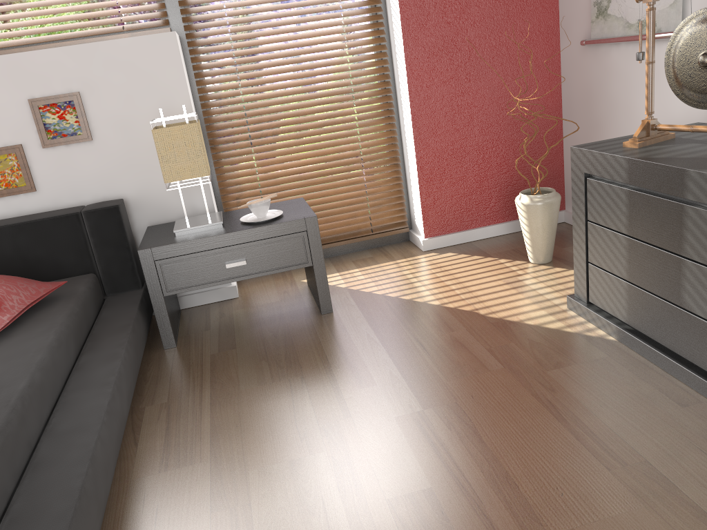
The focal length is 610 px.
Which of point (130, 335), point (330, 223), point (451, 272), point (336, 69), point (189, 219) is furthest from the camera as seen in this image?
point (330, 223)

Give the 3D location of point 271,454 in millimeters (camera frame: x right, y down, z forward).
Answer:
(-226, 524, 1693)

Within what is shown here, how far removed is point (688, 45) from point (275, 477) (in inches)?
65.3

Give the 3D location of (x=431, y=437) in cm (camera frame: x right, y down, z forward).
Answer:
(21, 47, 166)

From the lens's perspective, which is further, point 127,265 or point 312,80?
point 312,80

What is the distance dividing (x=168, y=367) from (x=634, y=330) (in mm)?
1638

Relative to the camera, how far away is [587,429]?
160 cm

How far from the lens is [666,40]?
2321mm

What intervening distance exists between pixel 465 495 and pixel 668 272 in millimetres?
866

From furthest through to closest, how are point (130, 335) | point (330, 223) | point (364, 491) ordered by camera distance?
point (330, 223)
point (130, 335)
point (364, 491)

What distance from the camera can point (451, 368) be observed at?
199cm

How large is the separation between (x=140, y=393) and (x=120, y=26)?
1664mm

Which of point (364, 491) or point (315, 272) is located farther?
point (315, 272)

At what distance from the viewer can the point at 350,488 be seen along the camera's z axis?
1512mm

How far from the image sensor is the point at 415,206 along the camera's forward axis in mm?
3194

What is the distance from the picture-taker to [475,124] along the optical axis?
3.04m

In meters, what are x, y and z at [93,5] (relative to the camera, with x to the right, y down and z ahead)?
(-1.14, -1.14, 2.69)

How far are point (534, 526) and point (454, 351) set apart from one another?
831 mm

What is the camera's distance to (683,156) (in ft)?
5.63

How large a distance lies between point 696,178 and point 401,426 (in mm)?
1013

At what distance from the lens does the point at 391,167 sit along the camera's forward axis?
320 cm

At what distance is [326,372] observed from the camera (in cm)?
209

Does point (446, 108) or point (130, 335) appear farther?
point (446, 108)
